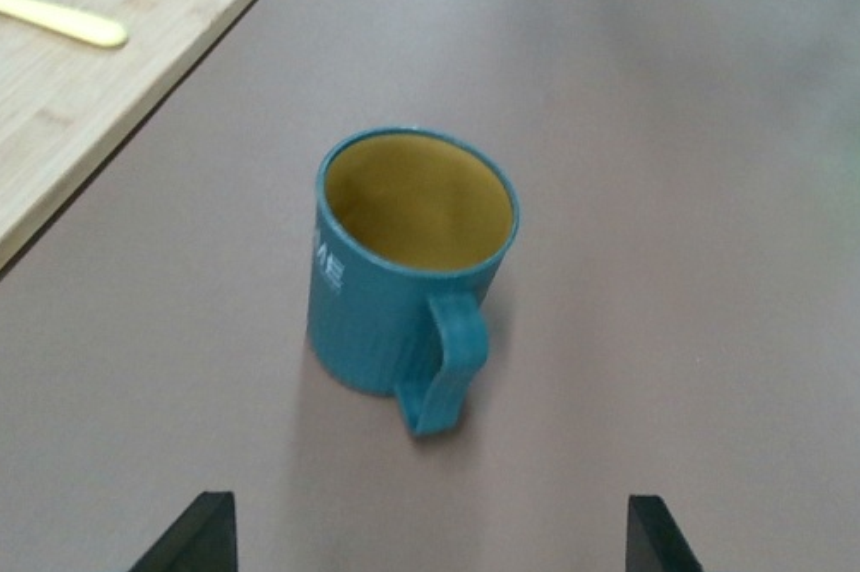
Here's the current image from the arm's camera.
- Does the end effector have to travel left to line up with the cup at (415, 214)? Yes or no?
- yes
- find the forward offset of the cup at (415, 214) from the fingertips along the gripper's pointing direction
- 15.7 cm
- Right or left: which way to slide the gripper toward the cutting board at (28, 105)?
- left
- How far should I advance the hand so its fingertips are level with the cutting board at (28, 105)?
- 19.1 cm
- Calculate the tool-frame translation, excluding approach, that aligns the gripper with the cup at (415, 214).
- 1.9 cm to the left; 6.9 cm up
